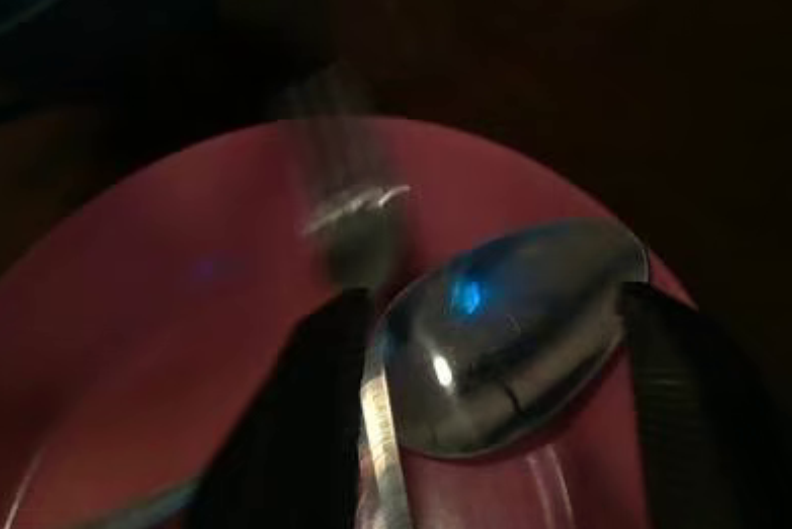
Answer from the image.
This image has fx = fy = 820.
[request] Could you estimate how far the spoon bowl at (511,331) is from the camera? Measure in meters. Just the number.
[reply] 0.162
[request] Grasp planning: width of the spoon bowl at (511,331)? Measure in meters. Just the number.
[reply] 0.038
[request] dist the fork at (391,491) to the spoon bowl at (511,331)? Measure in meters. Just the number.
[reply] 0.039
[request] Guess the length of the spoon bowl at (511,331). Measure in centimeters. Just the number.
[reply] 5.8
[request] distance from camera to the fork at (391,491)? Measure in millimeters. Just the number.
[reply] 160
